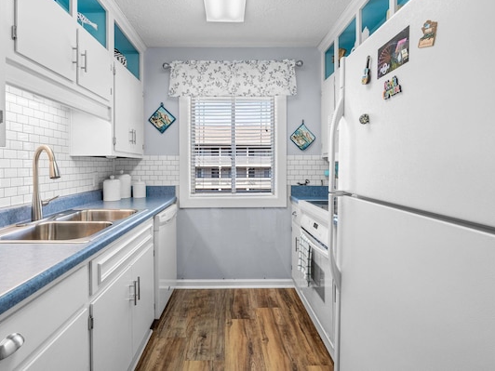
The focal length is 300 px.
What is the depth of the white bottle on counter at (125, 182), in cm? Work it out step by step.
Endpoints: (123, 170), (127, 198)
Real span ≈ 28.2 cm
Apparent span = √((127 − 123)² + (198 − 170)²) = 28 px
Distance from the camera = focal length × real span / apparent span = 300 × 28.2 / 28 = 302.1 cm
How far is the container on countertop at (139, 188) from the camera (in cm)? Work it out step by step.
Endpoints: (139, 179), (139, 198)
Real span ≈ 18.7 cm
Apparent span = 198 − 179 = 19 px
Distance from the camera = focal length × real span / apparent span = 300 × 18.7 / 19 = 295.3 cm
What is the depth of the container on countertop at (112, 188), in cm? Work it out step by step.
Endpoints: (111, 175), (111, 201)
Real span ≈ 23.6 cm
Apparent span = 201 − 175 = 26 px
Distance from the camera = focal length × real span / apparent span = 300 × 23.6 / 26 = 272.3 cm
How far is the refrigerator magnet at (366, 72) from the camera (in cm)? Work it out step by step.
Endpoints: (368, 55), (365, 85)
Real span ≈ 10.3 cm
Apparent span = √((368 − 365)² + (85 − 55)²) = 30 px
Distance from the camera = focal length × real span / apparent span = 300 × 10.3 / 30 = 103.0 cm
